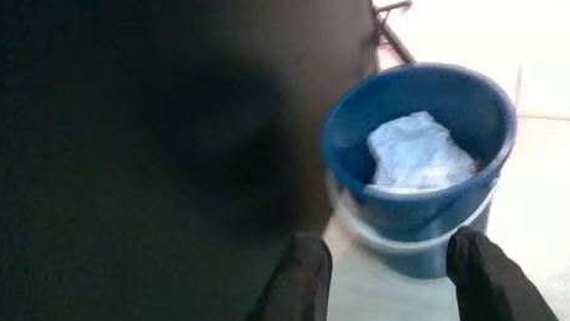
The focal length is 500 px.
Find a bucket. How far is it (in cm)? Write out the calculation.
Pixel: (420, 167)
Edge pixels: (378, 253), (442, 65)
Apparent span = sqrt((442 - 378)^2 + (253 - 65)^2) = 199 px
Actual span: about 32.0 cm
Distance = focal length * actual span / apparent span = 500 * 32.0 / 199 = 80.4 cm
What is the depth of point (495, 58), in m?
1.225
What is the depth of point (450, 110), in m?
0.857
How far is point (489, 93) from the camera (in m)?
0.762
